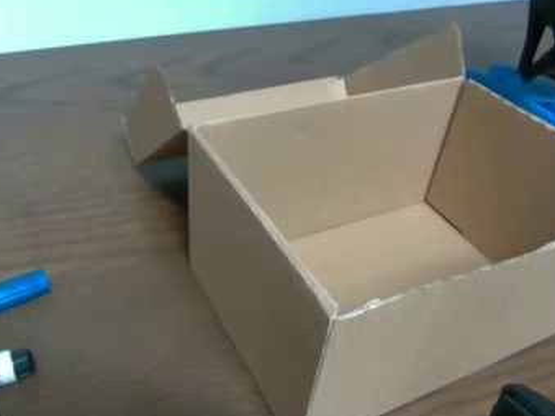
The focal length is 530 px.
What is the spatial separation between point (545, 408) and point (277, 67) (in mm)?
523

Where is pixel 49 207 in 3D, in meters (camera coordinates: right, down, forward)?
(-0.158, -0.001, 0.357)

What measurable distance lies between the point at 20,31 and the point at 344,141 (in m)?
0.399

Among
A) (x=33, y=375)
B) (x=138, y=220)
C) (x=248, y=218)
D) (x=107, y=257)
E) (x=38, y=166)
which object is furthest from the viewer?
(x=38, y=166)

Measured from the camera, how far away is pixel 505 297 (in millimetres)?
236

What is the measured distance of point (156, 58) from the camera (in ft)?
1.850

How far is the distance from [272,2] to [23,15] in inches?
11.30

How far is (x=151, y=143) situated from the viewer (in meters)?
0.333

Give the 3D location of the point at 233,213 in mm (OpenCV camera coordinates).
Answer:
(-20, 3, 237)

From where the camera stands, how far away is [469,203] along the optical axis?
1.200ft

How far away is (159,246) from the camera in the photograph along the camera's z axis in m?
0.340

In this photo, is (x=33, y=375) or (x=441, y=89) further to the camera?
(x=441, y=89)

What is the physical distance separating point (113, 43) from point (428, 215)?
39.6 cm

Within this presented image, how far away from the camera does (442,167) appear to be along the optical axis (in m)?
0.380

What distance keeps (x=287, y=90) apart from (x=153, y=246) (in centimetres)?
16.3

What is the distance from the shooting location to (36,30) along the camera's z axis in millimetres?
545

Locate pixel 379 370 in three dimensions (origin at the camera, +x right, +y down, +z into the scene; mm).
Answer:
(43, 69, 226)

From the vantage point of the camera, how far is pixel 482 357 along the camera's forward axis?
27.8 cm

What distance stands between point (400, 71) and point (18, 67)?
36.9 centimetres

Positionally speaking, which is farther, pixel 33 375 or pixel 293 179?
pixel 293 179

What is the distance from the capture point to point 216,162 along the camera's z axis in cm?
24.0

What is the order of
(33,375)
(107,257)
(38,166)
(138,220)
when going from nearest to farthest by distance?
1. (33,375)
2. (107,257)
3. (138,220)
4. (38,166)

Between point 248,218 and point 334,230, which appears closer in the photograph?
point 248,218
